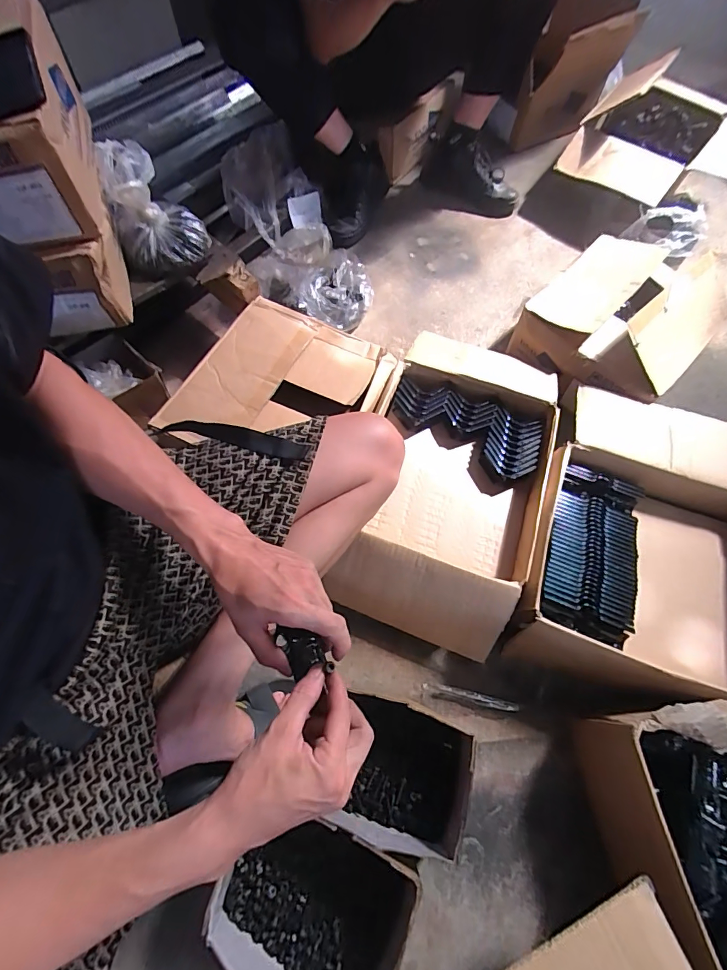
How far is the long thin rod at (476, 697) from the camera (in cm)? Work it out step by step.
Opposite edges: (422, 687), (519, 709)
True span ≈ 14.6 cm
Apparent span = √((519 − 422)² + (709 − 687)²) = 99 px
Focal length ≈ 420 px
Depth = focal length × true span ÷ apparent span = 420 × 14.6 ÷ 99 = 61.9 cm
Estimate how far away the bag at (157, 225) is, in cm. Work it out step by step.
Opposite edges: (125, 140), (181, 277)
True span ≈ 23.7 cm
Apparent span = √((181 − 125)² + (277 − 140)²) = 148 px
Depth = focal length × true span ÷ apparent span = 420 × 23.7 ÷ 148 = 67.3 cm
